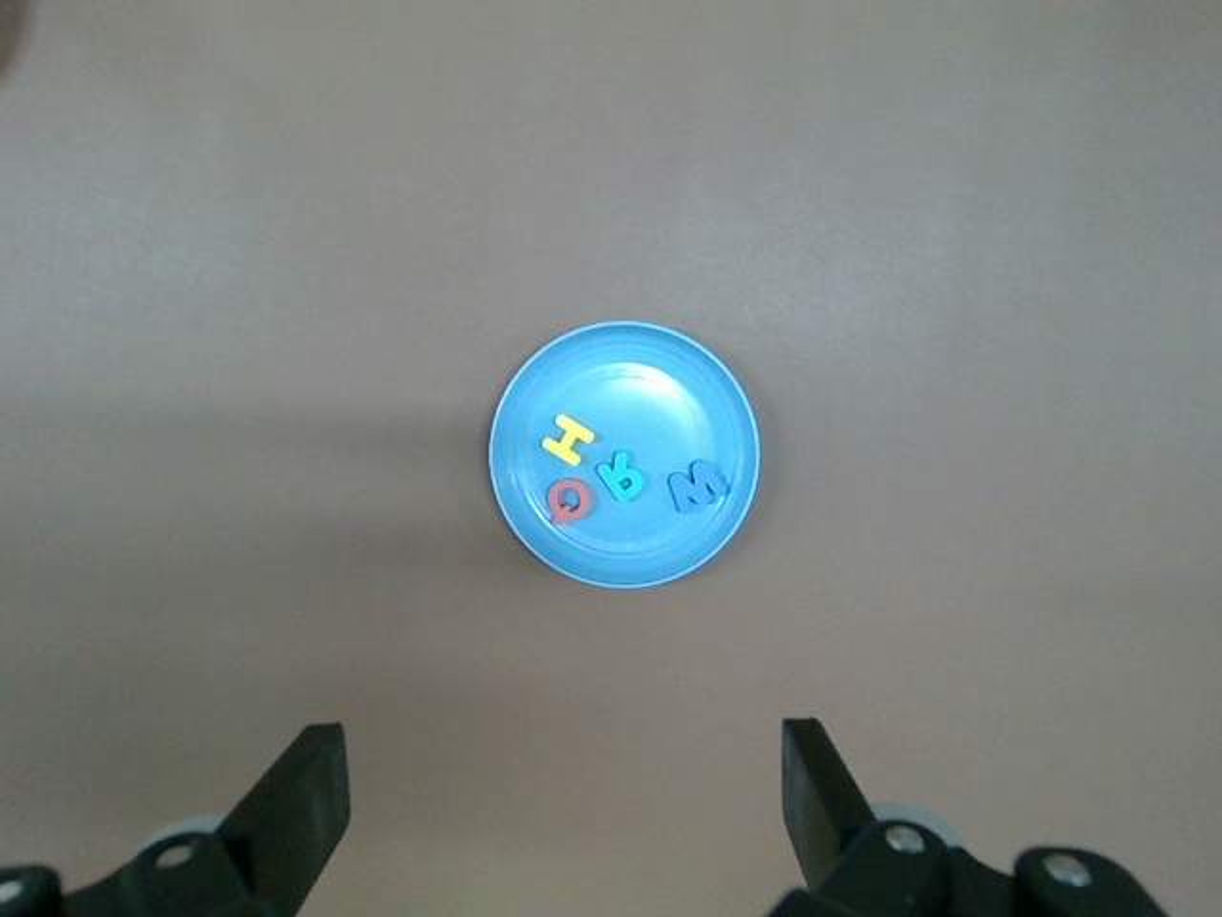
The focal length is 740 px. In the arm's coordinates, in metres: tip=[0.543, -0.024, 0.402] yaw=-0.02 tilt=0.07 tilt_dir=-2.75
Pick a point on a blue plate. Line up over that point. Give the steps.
Blue plate: at (625, 438)
Spot straight below the gripper: (629, 464)
Gap right in the picture ~ -0.003 m
Gap up in the picture ~ 0.020 m
Picture right, in the arm's axes = (cos(yaw), sin(yaw)) = (cos(-0.02), sin(-0.02)) = (1.000, -0.020)
Picture up, in the arm's axes = (-sin(yaw), cos(yaw)) = (0.020, 1.000)
Move = gap right * picture right + gap up * picture up = -0.003 * (1.000, -0.020) + 0.020 * (0.020, 1.000) = (-0.003, 0.020) m
Target = tip + move = (0.543, -0.024) + (-0.003, 0.020) = (0.540, -0.004) m
Length of the move = sqrt((-0.003)**2 + 0.020**2) = 0.02022 m
Lined up to begin with (within 0.02 m)? 0.02022 >= 0.02, so no
